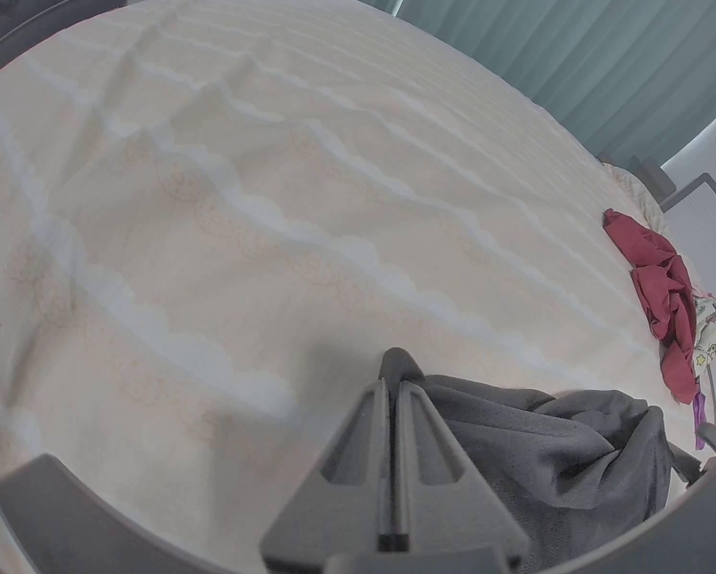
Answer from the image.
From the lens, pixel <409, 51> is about 36.9cm away.
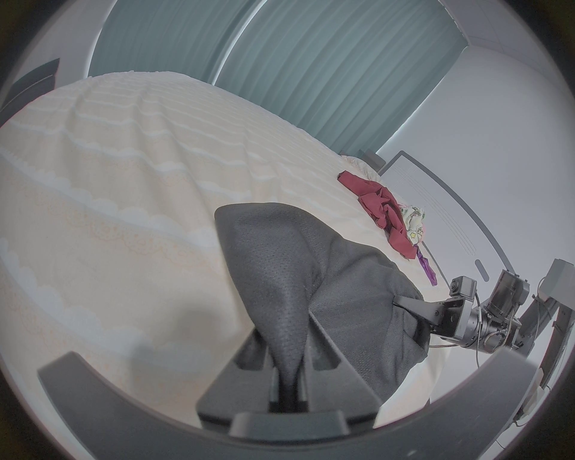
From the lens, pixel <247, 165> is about 22.9cm away.
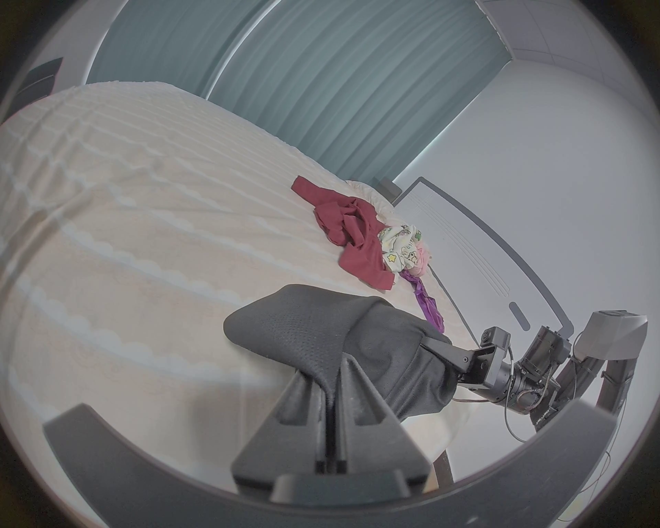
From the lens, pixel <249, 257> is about 21.8cm away.
